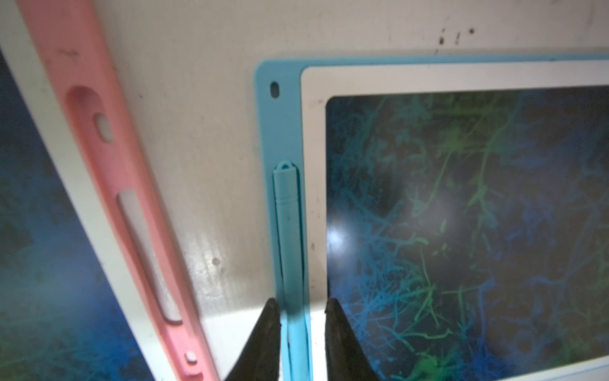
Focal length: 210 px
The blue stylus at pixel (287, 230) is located 39 mm from the end effector's fingertips.
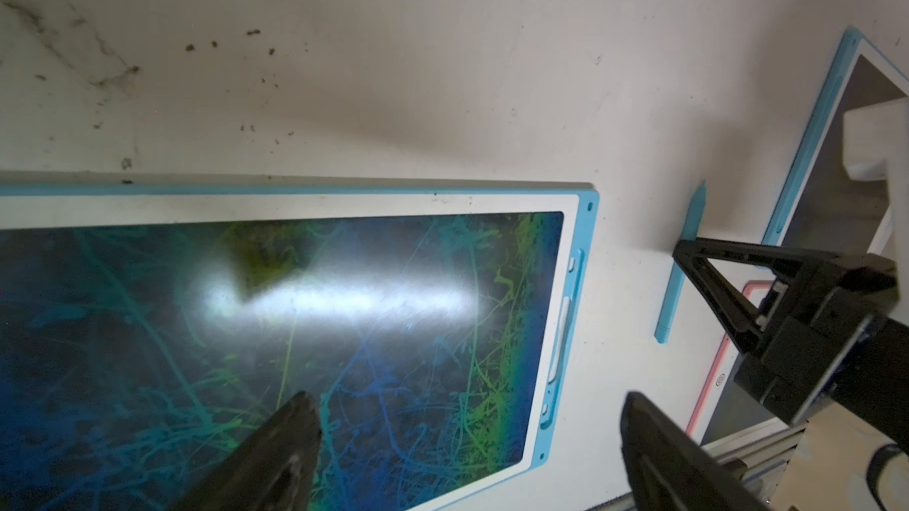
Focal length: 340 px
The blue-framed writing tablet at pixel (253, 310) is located 91 mm from the end effector's fingertips.
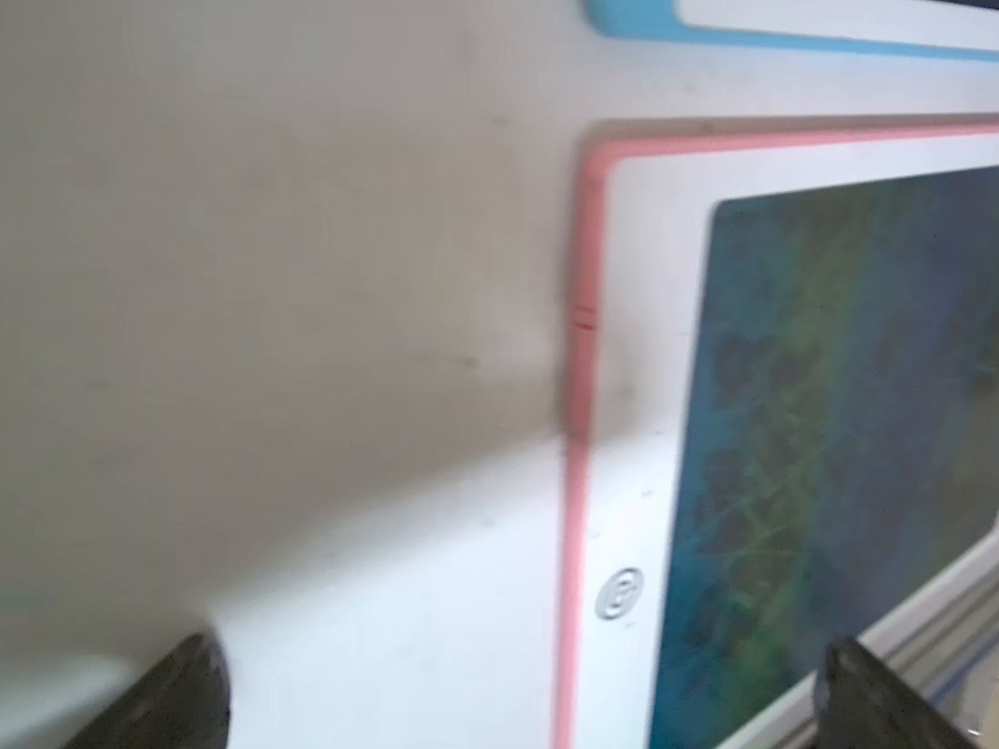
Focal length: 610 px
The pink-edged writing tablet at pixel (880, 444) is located 149 mm from the end effector's fingertips.
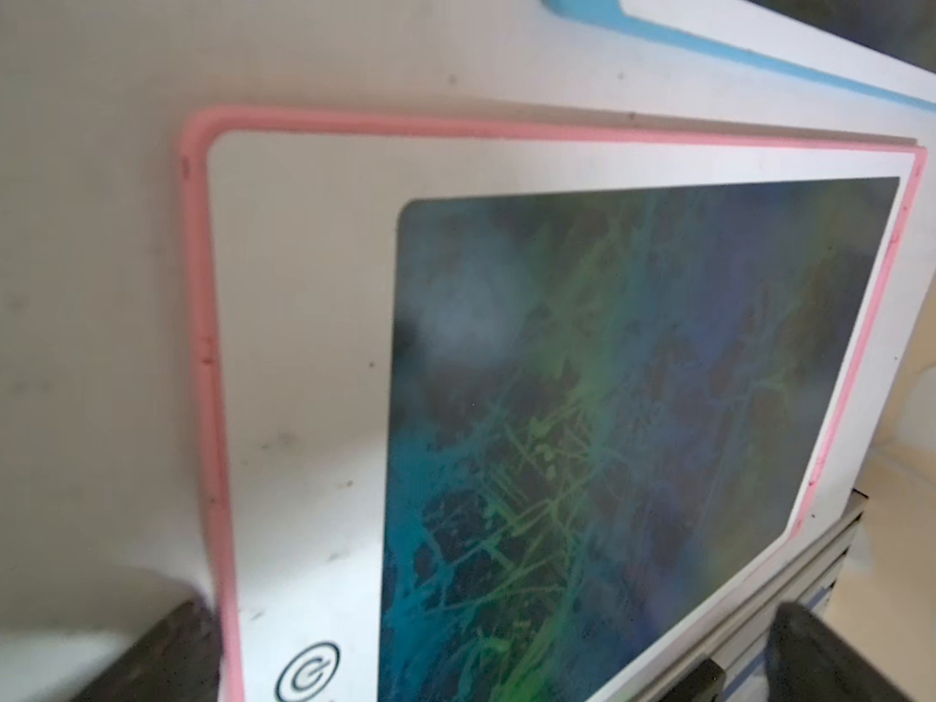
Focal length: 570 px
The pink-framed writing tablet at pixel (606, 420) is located 63 mm from the end effector's fingertips.
